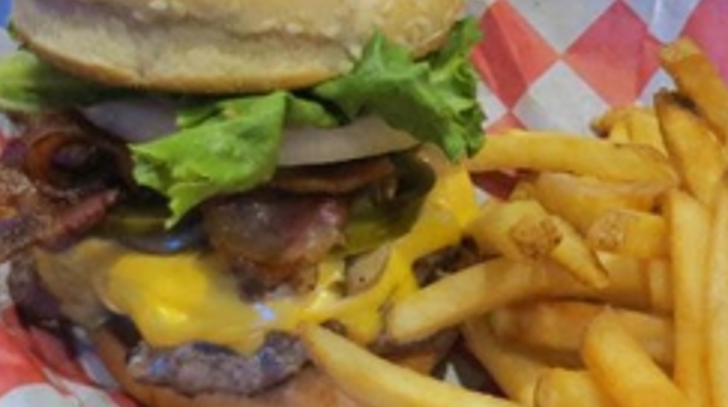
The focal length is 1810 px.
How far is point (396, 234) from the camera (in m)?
0.44
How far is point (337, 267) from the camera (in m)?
0.43
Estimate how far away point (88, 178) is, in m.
0.43
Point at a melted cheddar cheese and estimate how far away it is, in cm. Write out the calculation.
Position in the image: (223, 306)
Endpoints: (67, 306), (459, 240)
Span in pixels = sqrt((459 - 67)**2 + (306 - 240)**2) = 398 px
Real span ~ 9.3 cm
Depth = focal length * real span / span in pixels = 1810 * 9.3 / 398 = 42.3 cm
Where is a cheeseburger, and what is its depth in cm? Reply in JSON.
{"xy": [229, 118], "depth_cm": 41.0}
